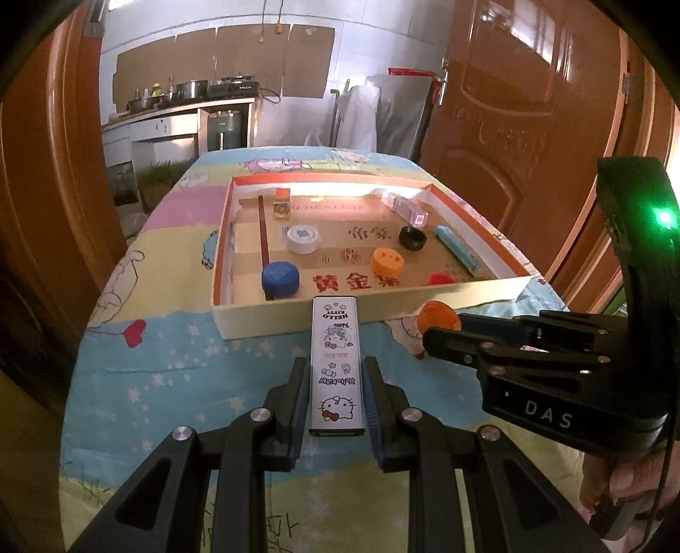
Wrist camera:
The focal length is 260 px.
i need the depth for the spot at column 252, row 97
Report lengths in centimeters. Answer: Roughly 112.5cm from the viewpoint.
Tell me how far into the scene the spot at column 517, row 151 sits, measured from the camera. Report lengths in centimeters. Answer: Its depth is about 52.4cm.
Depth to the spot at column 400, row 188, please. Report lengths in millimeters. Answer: It's 362mm away.
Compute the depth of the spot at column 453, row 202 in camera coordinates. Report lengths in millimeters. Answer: Roughly 331mm from the viewpoint.
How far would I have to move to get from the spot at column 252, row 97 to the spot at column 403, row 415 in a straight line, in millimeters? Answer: That's roughly 1672mm.
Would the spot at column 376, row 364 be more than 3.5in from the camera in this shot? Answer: yes
